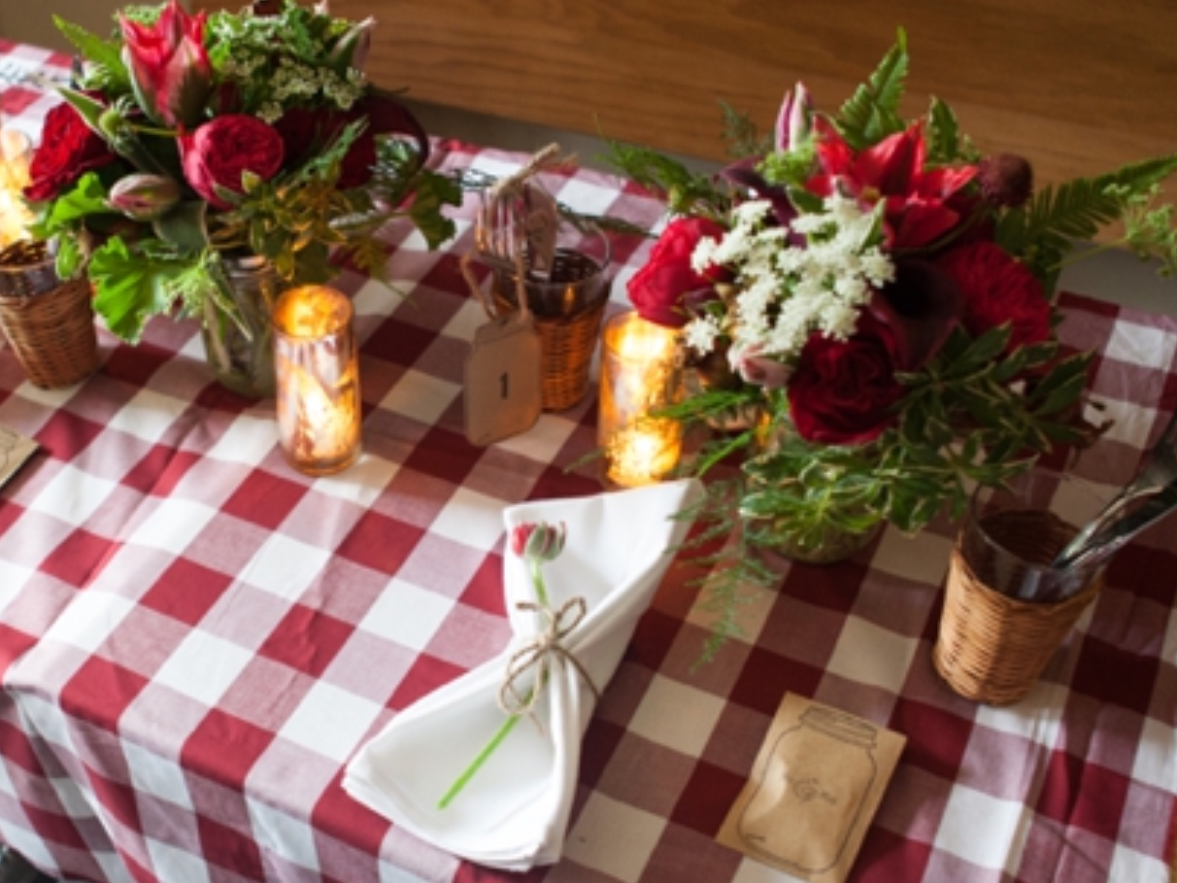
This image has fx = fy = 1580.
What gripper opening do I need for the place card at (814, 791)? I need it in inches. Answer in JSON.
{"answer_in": 3.6}
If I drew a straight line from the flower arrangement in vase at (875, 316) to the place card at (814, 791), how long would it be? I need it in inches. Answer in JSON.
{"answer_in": 10.1}
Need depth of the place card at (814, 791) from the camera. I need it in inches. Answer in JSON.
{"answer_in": 33.4}
